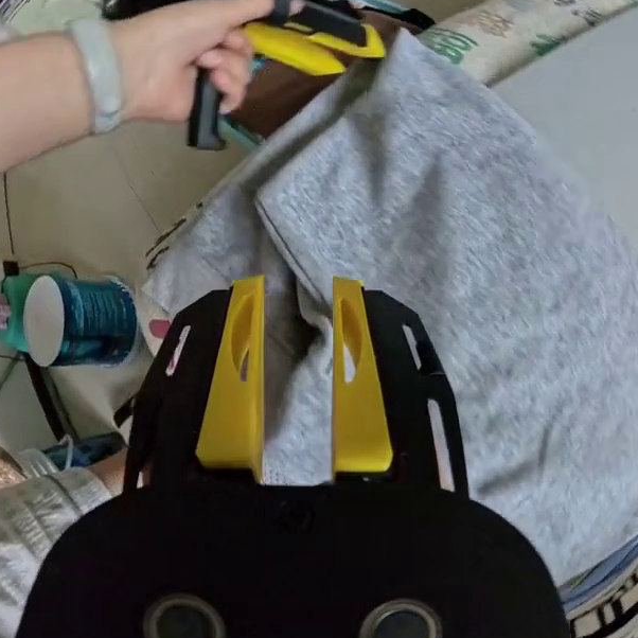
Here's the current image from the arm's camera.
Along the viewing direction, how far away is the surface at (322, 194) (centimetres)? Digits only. 21.6
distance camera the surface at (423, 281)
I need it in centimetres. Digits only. 20.5
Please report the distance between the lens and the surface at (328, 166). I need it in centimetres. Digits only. 21.4
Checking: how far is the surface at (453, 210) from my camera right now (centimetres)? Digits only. 19.7
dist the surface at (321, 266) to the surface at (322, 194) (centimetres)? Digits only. 5.7
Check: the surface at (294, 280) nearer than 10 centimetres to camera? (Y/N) N
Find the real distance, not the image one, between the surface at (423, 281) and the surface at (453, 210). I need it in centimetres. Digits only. 5.8
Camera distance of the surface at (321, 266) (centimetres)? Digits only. 21.6
